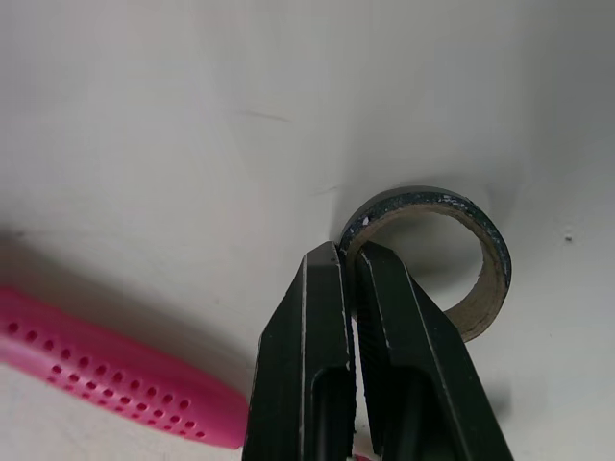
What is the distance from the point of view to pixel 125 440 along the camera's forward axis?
0.120 m

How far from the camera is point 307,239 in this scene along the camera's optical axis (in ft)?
0.304

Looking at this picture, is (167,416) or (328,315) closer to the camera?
(328,315)

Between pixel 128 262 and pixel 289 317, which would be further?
pixel 128 262

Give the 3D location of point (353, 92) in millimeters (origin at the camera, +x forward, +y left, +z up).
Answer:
(80, -10, 29)

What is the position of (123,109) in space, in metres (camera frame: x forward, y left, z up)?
(0.079, 0.039, 0.025)

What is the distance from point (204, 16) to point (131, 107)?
2.4 centimetres

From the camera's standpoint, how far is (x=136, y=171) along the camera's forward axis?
85 mm

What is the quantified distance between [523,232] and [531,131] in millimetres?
24

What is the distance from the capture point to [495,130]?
8.3 cm

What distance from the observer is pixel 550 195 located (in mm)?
90

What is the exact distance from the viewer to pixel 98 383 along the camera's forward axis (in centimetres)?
9.7

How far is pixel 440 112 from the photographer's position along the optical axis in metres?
0.082

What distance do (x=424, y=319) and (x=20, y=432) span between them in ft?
0.416

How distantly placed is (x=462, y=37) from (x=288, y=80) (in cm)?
3.6

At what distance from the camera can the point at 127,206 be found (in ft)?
0.291

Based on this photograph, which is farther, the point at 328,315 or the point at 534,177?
the point at 534,177

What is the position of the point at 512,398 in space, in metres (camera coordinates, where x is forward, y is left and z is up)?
(0.110, -0.060, -0.049)

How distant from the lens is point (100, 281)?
95 millimetres

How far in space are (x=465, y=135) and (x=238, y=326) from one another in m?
0.075

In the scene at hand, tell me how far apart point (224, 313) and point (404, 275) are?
0.051 meters
